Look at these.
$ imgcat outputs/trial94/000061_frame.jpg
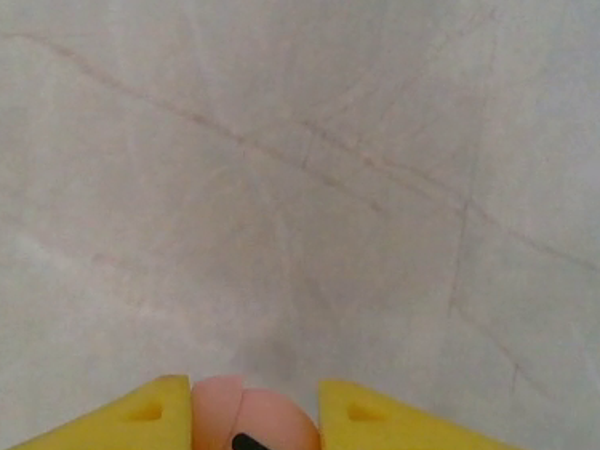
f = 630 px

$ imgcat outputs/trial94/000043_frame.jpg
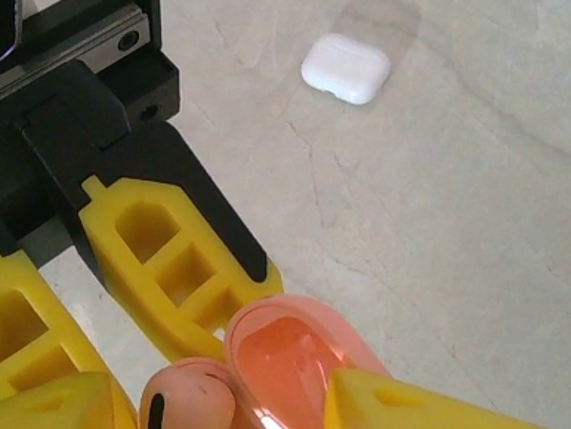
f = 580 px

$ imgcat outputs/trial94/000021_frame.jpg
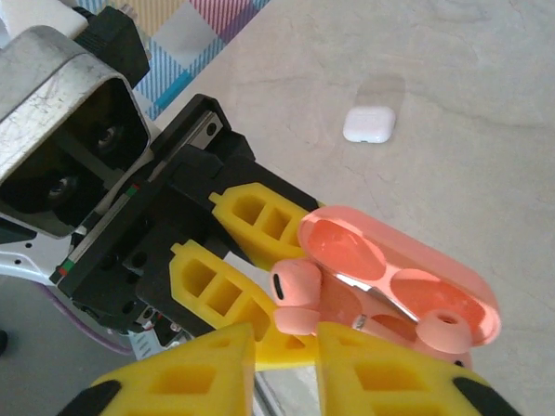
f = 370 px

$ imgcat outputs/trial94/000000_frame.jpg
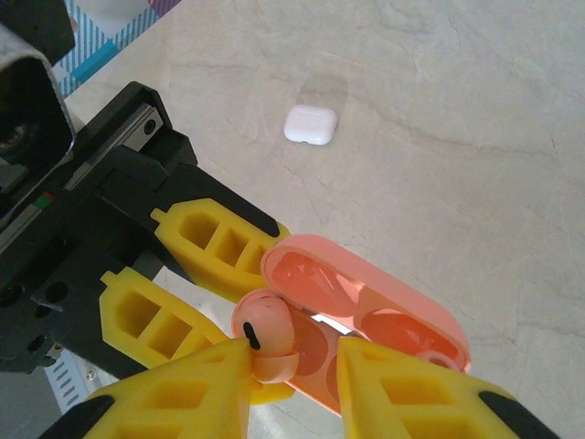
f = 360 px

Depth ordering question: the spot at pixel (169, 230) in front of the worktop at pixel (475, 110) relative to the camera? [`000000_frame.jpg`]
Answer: yes
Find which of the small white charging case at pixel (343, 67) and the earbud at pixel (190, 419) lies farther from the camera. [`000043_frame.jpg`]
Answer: the small white charging case
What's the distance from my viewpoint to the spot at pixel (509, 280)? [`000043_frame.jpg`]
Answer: approximately 382 millimeters
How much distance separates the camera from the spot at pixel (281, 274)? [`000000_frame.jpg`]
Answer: approximately 99 millimeters
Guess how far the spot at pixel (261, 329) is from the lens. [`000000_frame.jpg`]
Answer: approximately 92 millimeters
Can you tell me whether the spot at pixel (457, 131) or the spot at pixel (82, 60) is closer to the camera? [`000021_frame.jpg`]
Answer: the spot at pixel (82, 60)
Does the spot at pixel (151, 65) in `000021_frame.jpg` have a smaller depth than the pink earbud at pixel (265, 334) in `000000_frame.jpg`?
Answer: no
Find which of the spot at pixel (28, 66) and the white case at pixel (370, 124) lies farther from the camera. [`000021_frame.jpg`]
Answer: the white case at pixel (370, 124)
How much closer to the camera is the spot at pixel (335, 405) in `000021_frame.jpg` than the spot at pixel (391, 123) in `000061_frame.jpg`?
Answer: 33 millimeters
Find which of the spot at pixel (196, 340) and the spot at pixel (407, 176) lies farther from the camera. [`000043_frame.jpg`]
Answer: the spot at pixel (407, 176)
